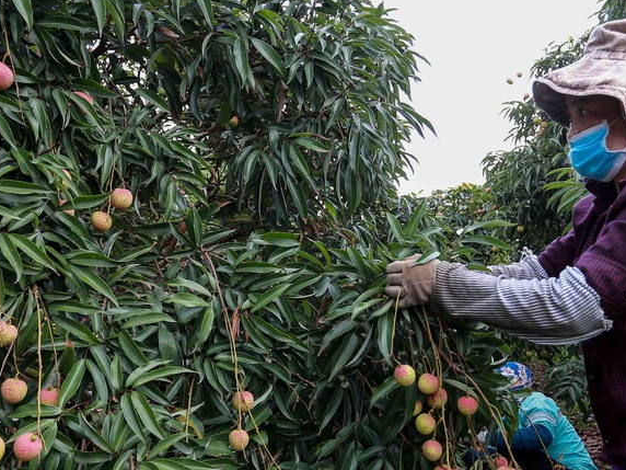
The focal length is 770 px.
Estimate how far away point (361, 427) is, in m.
1.489
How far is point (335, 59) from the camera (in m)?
1.699
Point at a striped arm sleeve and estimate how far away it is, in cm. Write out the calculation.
Location: (523, 302)
Opposite edges: (436, 288), (610, 322)
Size in the image = √((610 − 436)² + (322 − 288)²) = 177 px
True size ≈ 29.0 cm
Distance from the camera = focal length × true size ÷ size in the image = 770 × 29.0 ÷ 177 = 126.2 cm
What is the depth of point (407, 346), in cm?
140.4
